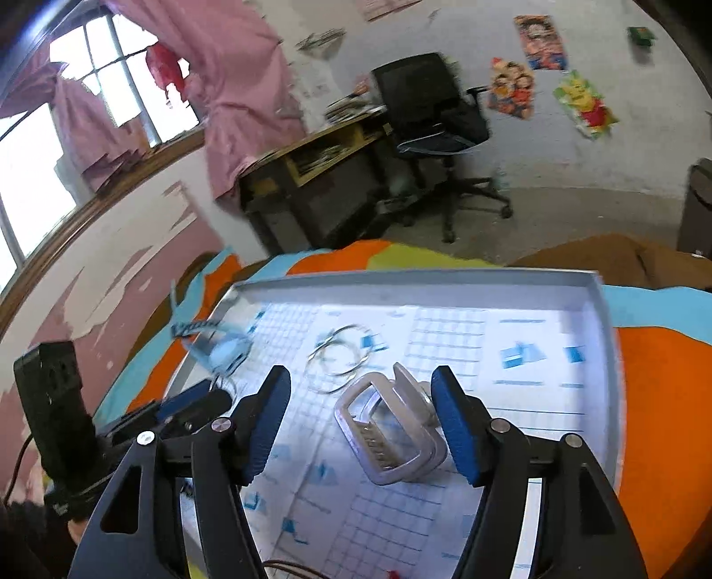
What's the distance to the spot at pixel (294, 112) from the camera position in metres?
Estimated at 1.172 meters.
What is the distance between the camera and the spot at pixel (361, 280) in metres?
0.204 meters from the camera.
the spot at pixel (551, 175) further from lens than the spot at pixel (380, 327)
Yes
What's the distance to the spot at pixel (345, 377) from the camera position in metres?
It's 0.177 meters away.
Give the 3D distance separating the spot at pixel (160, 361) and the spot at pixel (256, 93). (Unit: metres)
Estimated: 1.247 meters.
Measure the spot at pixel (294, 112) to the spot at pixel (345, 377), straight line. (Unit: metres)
roughly 1.474 meters
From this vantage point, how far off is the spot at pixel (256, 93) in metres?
0.991 meters or so.
